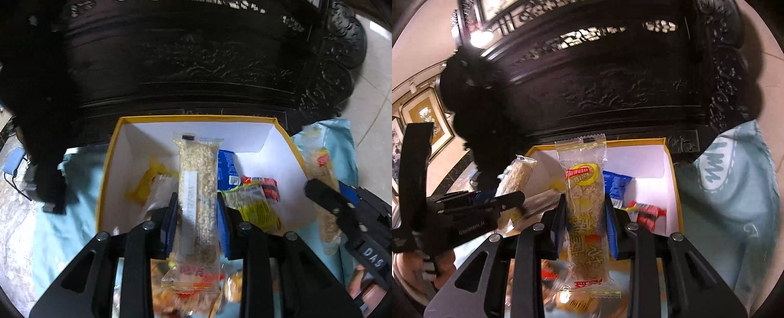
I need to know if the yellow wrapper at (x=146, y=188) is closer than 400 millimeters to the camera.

Yes.

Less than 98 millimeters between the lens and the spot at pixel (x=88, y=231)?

No.

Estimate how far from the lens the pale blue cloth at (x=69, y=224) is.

Approximately 216 millimeters.

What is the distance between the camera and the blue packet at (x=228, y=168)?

Approximately 304 millimeters.

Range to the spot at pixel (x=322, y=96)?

Approximately 266 millimeters.

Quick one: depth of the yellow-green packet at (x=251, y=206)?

Approximately 259 millimeters.

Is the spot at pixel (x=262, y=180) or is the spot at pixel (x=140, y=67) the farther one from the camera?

The spot at pixel (x=262, y=180).

